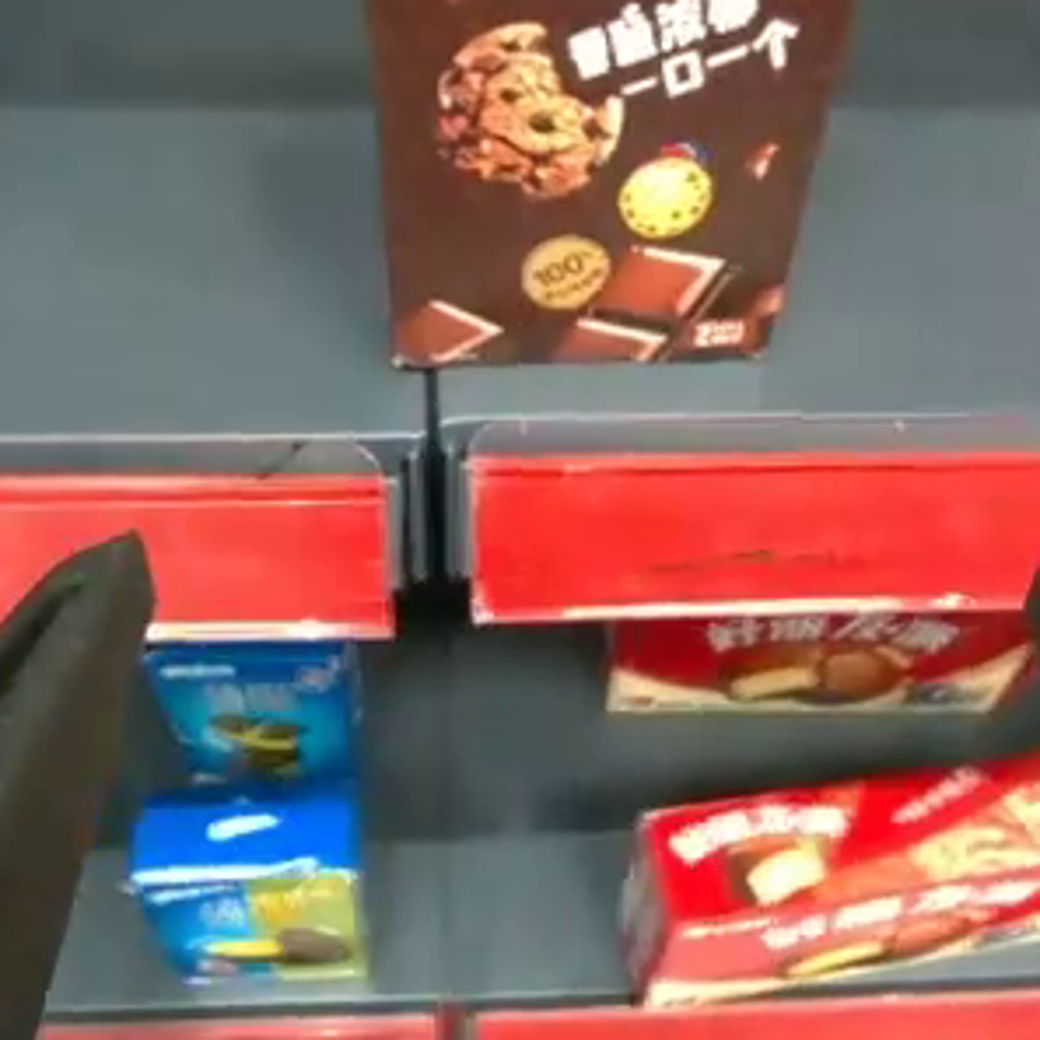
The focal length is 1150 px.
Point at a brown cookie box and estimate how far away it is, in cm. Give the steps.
Pixel: (604, 159)
Edges: (383, 176), (810, 176)
Span in pixels = 810 - 383 = 427 px
Physical span ≈ 9.6 cm
Depth = focal length · physical span / span in pixels = 1150 · 9.6 / 427 = 25.9 cm
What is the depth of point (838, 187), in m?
0.329
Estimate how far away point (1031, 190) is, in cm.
33.1
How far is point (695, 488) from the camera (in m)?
0.276
